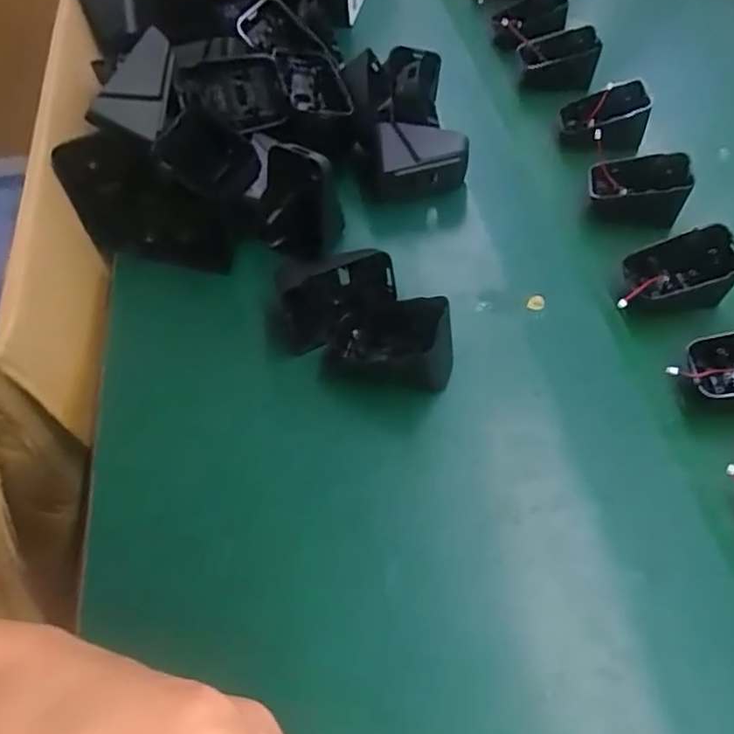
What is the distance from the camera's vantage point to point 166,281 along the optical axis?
432 mm

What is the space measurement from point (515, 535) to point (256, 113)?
1.088 feet

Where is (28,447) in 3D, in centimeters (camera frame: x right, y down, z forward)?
(-18.5, 4.6, 37.3)

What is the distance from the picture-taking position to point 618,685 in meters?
0.253

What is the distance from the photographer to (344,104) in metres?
0.451

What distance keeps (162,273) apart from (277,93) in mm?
146

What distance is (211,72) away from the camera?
44.8cm

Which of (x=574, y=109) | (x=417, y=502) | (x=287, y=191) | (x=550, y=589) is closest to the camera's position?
(x=550, y=589)

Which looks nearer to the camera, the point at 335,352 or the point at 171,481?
the point at 171,481

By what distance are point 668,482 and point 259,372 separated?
0.236 m

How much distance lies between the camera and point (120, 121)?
16.15 inches

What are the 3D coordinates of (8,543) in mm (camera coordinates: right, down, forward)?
(-181, 91, 343)

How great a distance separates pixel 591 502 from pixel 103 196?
363mm

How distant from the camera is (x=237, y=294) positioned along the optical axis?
0.419m

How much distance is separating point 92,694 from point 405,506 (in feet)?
0.540

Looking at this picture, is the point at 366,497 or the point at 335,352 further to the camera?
the point at 335,352

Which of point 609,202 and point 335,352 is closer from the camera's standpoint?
point 335,352

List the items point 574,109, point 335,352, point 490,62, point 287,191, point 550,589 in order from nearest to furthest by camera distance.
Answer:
point 550,589
point 335,352
point 287,191
point 574,109
point 490,62

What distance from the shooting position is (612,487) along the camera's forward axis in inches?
12.49

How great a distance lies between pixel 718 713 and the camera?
0.788 feet

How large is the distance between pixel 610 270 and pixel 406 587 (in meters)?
0.261

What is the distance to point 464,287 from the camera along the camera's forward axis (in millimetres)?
408

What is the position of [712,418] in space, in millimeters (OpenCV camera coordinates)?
(198, 30, 344)
